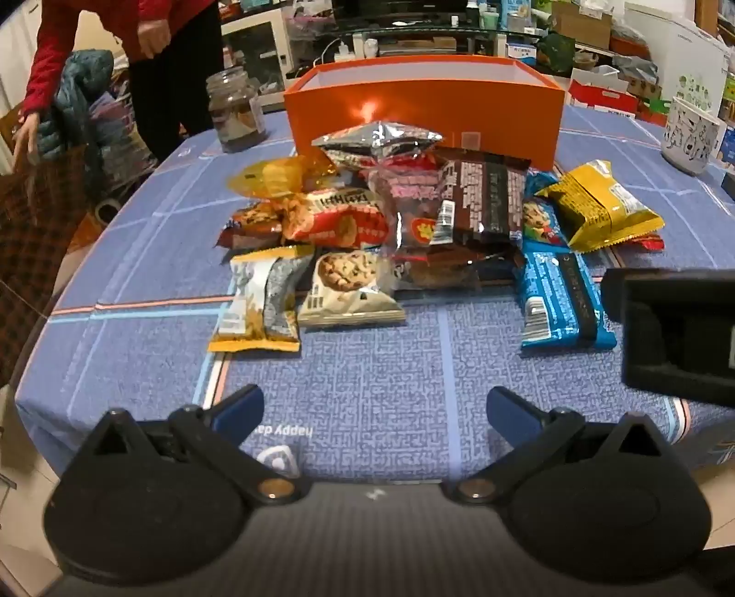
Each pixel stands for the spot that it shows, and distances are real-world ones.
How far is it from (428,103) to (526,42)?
1.495 meters

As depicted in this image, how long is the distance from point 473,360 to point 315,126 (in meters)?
0.275

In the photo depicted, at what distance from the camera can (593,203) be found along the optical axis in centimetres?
22.8

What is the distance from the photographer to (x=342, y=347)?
8.63 inches

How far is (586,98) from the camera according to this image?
1.121 m

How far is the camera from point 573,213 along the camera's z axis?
9.37 inches

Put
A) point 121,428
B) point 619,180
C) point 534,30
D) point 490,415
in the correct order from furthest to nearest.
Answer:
point 534,30 > point 619,180 > point 490,415 > point 121,428

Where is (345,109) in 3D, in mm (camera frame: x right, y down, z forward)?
(-34, -195, 302)

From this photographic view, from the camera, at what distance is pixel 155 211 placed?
38.5 centimetres

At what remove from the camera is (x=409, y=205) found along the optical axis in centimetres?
22.0

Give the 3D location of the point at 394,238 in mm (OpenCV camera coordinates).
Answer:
(10, -43, 216)

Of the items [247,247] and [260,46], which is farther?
[260,46]

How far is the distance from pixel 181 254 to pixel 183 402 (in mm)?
175

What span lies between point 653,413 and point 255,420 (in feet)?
0.756

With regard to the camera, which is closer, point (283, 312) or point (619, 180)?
point (283, 312)

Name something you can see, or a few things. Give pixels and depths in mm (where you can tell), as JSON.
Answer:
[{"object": "glass jar", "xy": [234, 110]}, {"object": "cookie packet", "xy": [349, 289], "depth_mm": 221}, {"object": "blue tablecloth", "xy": [368, 367], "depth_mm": 208}, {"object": "open orange box", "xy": [423, 110], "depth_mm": 298}]

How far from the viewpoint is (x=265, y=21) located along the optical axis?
118.2 centimetres

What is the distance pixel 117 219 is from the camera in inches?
15.68
